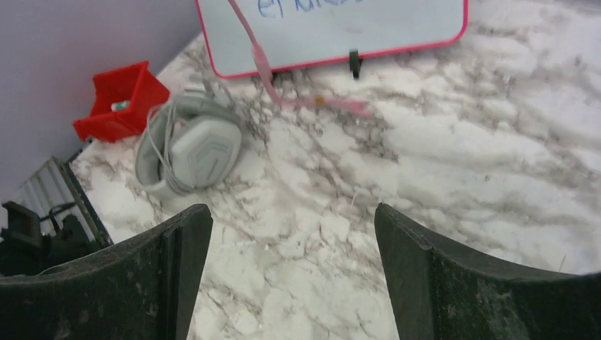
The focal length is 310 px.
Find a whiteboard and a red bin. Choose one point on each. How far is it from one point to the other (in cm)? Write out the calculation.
Whiteboard: pixel (310, 31), depth: about 48.3 cm
Red bin: pixel (111, 81), depth: about 61.6 cm
Difference in the image plane: about 40.0 cm
Depth difference = 61.6 - 48.3 = 13.3 cm
Total distance = sqrt(difference in the image plane^2 + depth difference^2) = sqrt(40.0^2 + 13.3^2) = 42.2 cm
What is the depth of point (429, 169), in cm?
39.2
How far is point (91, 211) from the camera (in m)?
0.56
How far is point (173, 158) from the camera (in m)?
0.43
